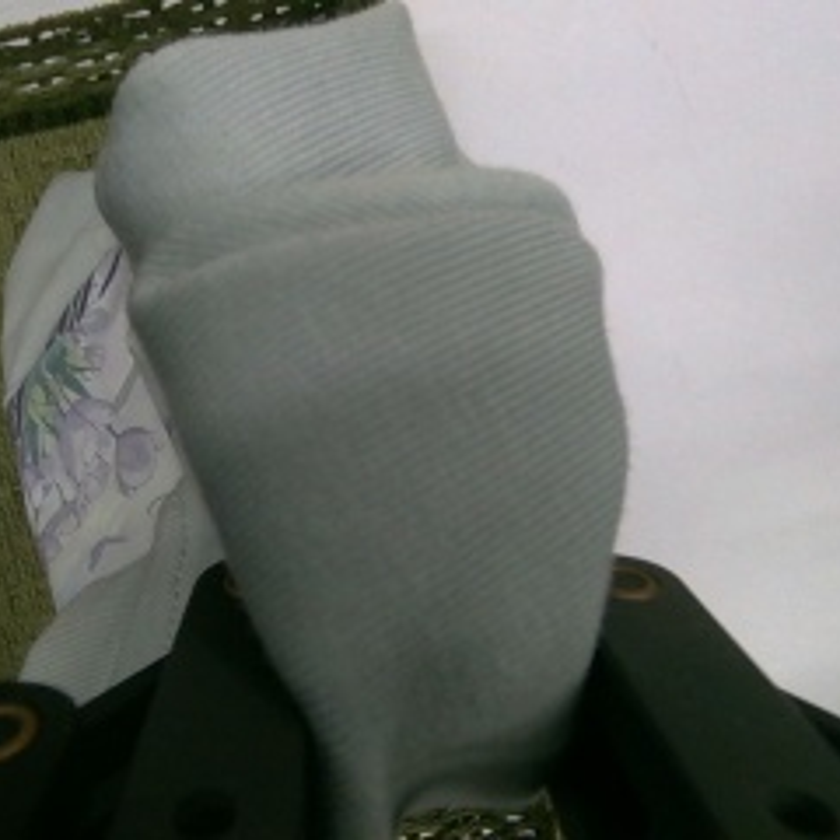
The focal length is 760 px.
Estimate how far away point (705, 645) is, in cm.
6.9
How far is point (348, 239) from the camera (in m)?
0.062
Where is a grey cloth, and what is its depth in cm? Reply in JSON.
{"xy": [365, 306], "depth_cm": 6.2}
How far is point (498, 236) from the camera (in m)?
0.064
